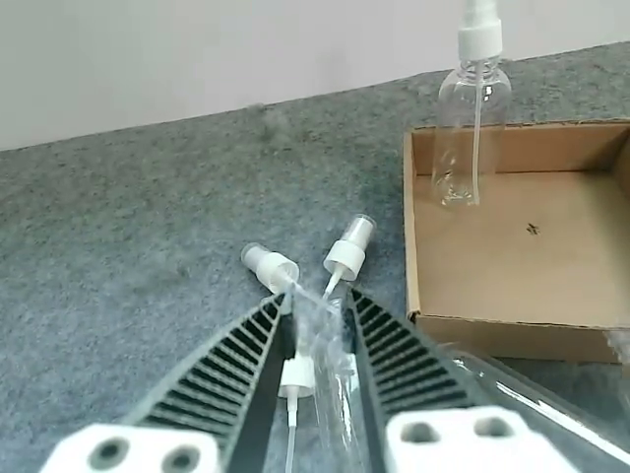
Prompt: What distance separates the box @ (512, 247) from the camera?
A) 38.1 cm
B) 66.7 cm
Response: A)

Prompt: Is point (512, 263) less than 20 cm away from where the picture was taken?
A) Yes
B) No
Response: B)

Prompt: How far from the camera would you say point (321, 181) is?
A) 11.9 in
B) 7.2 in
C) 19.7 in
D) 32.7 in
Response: C)

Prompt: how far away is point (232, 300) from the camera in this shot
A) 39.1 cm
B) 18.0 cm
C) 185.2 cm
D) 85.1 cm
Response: A)

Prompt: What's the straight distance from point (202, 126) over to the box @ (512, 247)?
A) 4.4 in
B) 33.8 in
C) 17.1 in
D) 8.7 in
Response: C)

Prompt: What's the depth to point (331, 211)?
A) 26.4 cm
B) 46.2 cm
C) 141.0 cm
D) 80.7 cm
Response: B)

